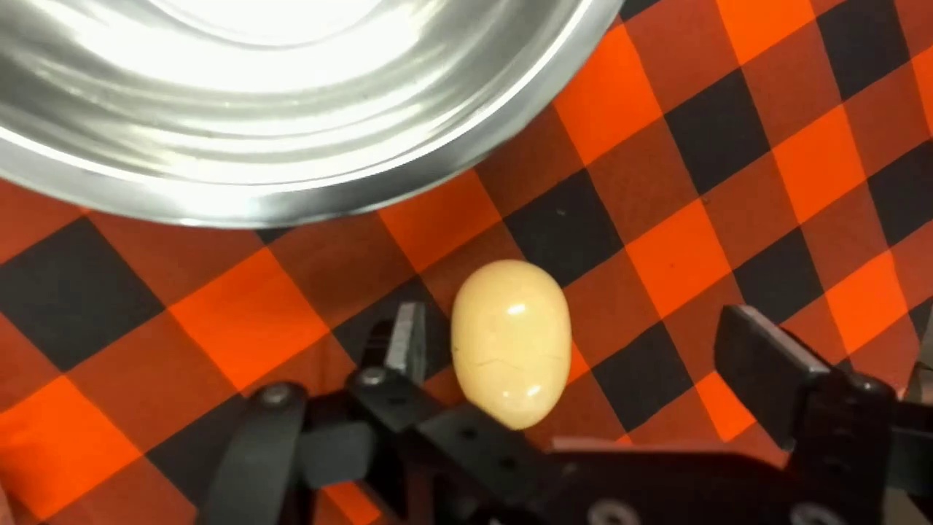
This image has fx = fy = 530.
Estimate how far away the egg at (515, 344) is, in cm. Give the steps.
True size ~ 4.2 cm
Endpoints: (452, 344), (571, 344)
Apparent size = 571 - 452 = 119 px
Depth = focal length * true size / apparent size = 530 * 4.2 / 119 = 18.7 cm
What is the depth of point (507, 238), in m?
0.215
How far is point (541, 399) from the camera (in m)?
0.186
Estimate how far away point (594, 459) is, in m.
0.094
